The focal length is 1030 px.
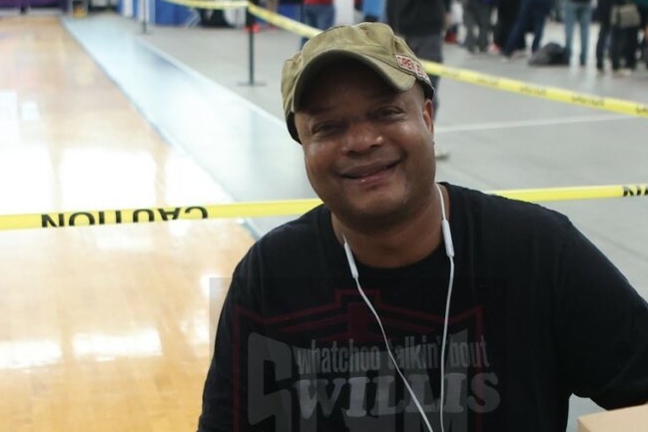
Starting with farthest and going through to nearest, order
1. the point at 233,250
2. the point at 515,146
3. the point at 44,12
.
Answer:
the point at 44,12 → the point at 515,146 → the point at 233,250

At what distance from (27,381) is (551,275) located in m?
2.72

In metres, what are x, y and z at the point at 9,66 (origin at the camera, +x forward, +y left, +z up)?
(14.33, 4.33, 2.06)

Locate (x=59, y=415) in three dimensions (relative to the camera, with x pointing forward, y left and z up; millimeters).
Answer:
(3621, 927, -701)

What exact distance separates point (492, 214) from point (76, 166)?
6.33 m

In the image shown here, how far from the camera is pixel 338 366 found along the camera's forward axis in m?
1.71

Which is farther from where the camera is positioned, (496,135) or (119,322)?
(496,135)

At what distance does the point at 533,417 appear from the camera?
1.72 metres

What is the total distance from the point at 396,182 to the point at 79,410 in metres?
2.32

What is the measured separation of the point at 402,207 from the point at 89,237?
4.38 m

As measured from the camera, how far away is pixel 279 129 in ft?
29.2

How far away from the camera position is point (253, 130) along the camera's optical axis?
29.0 feet

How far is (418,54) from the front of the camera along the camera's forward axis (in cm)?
761

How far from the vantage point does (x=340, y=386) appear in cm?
172

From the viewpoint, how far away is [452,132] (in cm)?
862

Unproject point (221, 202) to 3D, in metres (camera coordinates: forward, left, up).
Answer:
(6.46, 0.64, 0.09)

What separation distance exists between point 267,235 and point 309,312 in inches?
7.2

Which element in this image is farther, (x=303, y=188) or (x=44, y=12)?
(x=44, y=12)

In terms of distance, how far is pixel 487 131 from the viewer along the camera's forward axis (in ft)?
28.4

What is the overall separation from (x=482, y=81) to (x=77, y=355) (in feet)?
10.2

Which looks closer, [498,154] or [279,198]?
[279,198]

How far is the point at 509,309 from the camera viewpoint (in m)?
1.73

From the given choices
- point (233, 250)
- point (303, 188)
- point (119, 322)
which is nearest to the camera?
point (119, 322)
